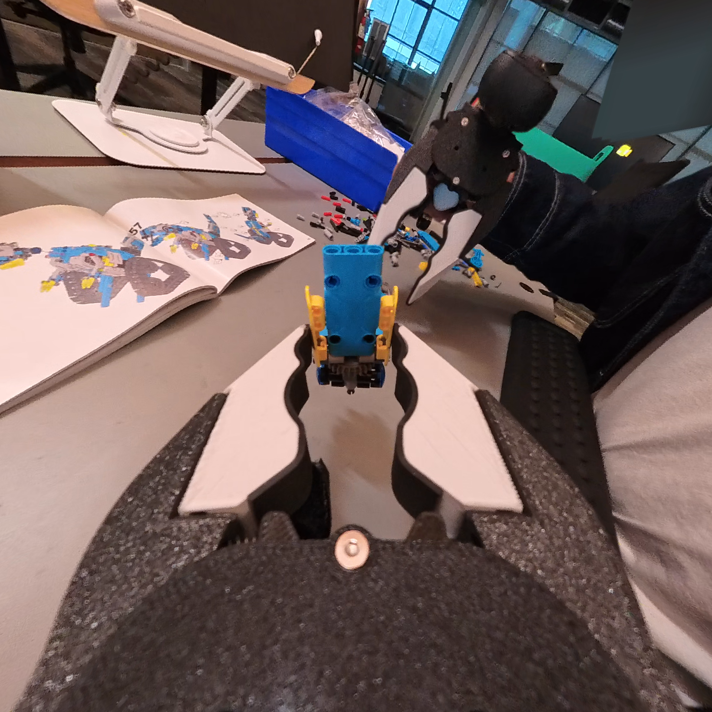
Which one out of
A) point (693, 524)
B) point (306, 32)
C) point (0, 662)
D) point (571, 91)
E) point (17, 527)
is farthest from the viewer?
point (571, 91)

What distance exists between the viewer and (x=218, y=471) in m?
0.07

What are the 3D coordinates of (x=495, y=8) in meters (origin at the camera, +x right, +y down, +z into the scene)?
(2.234, -5.578, 4.793)

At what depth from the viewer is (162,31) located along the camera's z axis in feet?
0.92

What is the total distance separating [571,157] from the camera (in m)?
1.13

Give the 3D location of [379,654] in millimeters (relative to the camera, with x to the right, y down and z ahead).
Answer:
(3, 41, 41)

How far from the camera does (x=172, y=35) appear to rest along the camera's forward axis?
0.937ft

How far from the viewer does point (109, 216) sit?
0.872 feet

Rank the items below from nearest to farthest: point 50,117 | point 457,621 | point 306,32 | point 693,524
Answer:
point 457,621 → point 693,524 → point 50,117 → point 306,32

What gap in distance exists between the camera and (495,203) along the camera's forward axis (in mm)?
268

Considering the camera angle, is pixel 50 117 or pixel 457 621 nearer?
pixel 457 621

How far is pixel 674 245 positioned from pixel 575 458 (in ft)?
0.79

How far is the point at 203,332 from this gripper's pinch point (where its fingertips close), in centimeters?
14.1

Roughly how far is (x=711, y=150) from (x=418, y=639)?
726.6 centimetres

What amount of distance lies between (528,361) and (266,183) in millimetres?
457

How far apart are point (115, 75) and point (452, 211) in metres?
0.41

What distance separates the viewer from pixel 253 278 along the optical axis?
0.30 m

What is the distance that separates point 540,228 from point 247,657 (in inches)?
16.35

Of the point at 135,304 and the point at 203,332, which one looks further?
the point at 203,332

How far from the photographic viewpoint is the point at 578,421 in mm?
304

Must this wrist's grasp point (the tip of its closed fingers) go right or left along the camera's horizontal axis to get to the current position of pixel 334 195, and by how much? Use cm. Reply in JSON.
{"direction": "left", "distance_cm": 3.9}

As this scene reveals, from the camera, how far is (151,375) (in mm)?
191

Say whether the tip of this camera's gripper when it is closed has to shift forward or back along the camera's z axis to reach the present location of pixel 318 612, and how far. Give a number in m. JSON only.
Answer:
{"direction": "back", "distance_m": 0.108}

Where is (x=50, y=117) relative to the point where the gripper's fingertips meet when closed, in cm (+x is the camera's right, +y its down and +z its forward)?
(-36.0, -26.7, 20.0)

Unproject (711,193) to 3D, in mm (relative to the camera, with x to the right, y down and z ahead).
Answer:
(334, -153, 281)

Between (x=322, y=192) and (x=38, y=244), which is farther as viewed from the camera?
(x=322, y=192)

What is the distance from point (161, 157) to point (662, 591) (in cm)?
64.1
